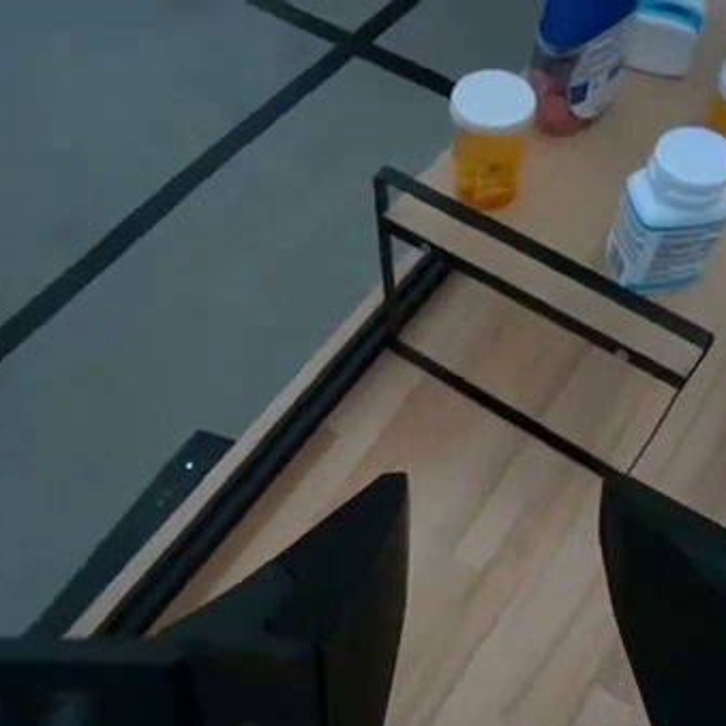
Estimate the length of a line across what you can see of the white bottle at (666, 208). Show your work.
Real size ≈ 5.3 cm
Endpoints: (623, 194), (725, 228)
Size in pixels = sqrt((725 - 623)^2 + (228 - 194)^2) = 108 px
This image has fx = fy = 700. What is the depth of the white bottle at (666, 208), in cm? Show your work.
Distance = focal length * real size / size in pixels = 700 * 5.3 / 108 = 34.4 cm
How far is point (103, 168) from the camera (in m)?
1.77
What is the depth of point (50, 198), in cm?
171.7
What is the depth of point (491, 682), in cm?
42.7
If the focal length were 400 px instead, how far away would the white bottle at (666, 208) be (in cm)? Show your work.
Distance = focal length * real size / size in pixels = 400 * 5.3 / 108 = 19.6 cm
